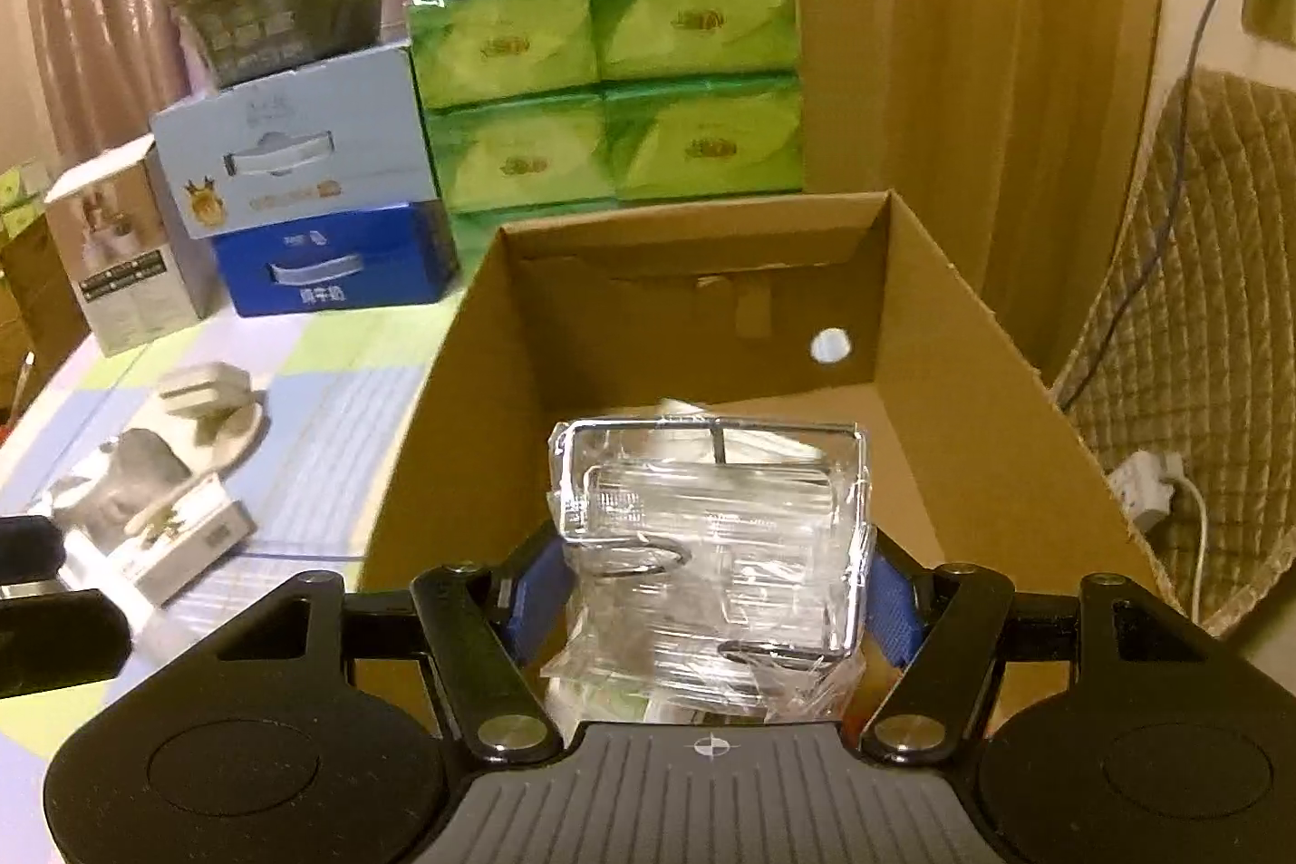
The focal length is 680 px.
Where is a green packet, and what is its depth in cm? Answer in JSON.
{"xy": [694, 138], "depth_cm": 42.5}
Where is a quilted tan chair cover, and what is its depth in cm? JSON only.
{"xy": [1273, 350], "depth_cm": 43.3}
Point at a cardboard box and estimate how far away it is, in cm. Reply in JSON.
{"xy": [322, 138], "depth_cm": 42.9}
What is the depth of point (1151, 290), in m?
0.60
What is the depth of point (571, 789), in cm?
4.9
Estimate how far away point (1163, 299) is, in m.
0.59
